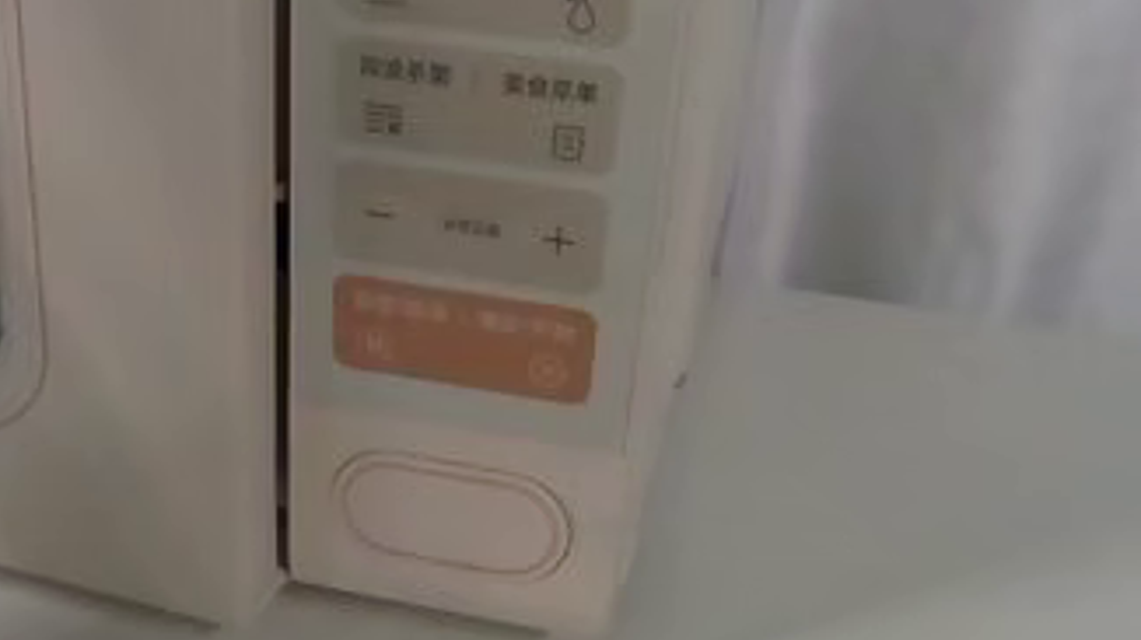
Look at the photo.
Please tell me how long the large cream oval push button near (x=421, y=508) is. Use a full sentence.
At full length, the large cream oval push button near (x=421, y=508) measures close to 5.5cm.
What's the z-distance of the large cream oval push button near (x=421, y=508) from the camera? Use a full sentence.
Along the camera's viewing axis, the large cream oval push button near (x=421, y=508) is 32.7cm out.
